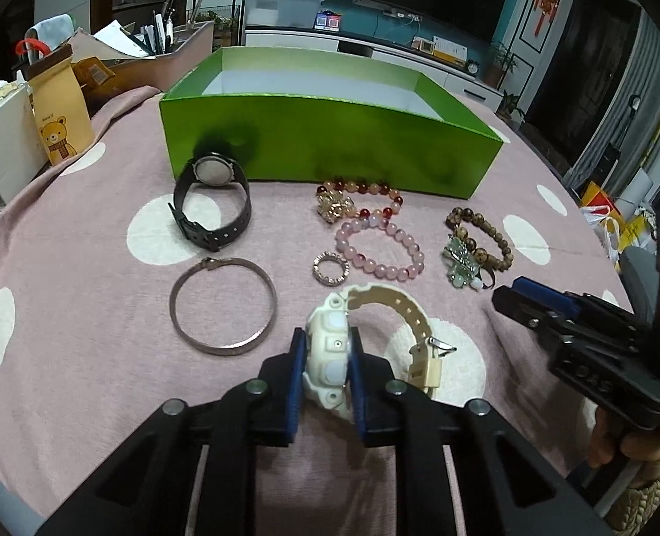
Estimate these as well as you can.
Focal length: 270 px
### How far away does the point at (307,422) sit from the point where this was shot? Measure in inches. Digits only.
4.5

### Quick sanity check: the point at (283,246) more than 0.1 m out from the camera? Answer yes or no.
Yes

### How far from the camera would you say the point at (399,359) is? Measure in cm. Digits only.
14.1

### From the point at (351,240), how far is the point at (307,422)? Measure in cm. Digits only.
11.8

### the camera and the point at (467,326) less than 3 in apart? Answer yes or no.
No

